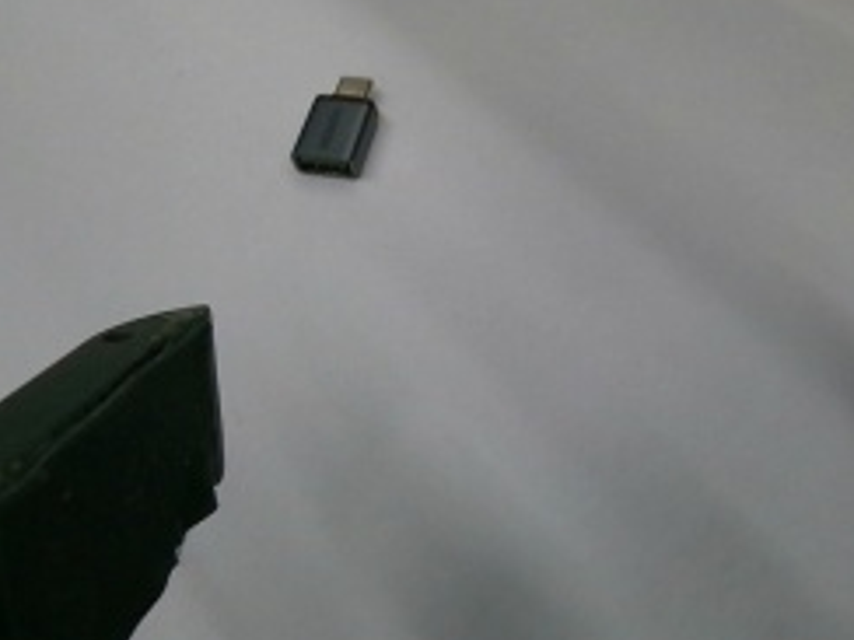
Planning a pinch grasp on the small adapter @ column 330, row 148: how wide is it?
roughly 1.6 cm
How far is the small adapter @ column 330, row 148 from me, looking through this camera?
16.5 cm from the camera.
